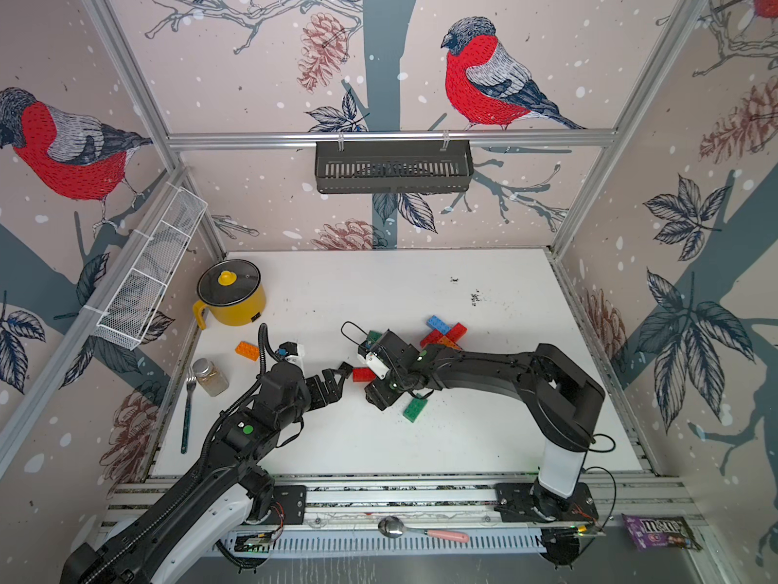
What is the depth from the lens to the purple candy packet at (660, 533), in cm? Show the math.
Edge pixels: (627, 532), (694, 534)
Actual size: about 12.8 cm
Apparent size = sqrt((694 - 627)^2 + (534 - 532)^2) = 67 px
Focal length: about 350 px
Distance from the camera = focal length * actual size / apparent size = 350 * 12.8 / 67 = 66.9 cm
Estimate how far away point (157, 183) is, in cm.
94.2
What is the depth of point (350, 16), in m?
0.77
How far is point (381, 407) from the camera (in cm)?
80.3
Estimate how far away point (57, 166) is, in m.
0.65
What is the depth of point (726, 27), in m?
0.65
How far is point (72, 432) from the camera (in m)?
0.67
